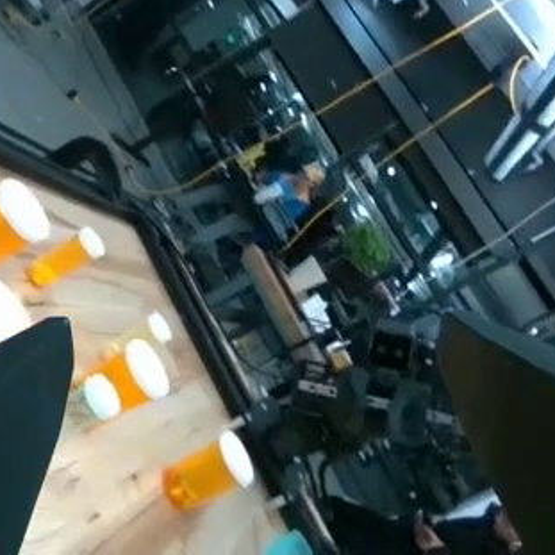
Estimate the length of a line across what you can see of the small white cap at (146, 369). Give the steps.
True size ≈ 4.5 cm
Edge pixels: (132, 340), (161, 397)
Apparent size = sqrt((161 - 132)^2 + (397 - 340)^2) = 64 px
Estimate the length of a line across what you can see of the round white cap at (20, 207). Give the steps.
True size ≈ 4.5 cm
Edge pixels: (1, 183), (45, 239)
Apparent size = sqrt((45 - 1)^2 + (239 - 183)^2) = 71 px
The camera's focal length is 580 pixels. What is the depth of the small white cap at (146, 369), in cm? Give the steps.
Distance = focal length * true size / apparent size = 580 * 4.5 / 64 = 40.8 cm
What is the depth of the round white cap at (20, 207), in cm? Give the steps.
Distance = focal length * true size / apparent size = 580 * 4.5 / 71 = 36.8 cm
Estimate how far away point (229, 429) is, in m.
0.716
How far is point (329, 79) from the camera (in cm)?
411.9
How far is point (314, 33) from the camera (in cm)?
417.0
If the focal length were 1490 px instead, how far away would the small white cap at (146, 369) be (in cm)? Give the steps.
Distance = focal length * true size / apparent size = 1490 * 4.5 / 64 = 104.8 cm
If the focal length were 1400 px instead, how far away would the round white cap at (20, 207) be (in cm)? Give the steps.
Distance = focal length * true size / apparent size = 1400 * 4.5 / 71 = 88.7 cm
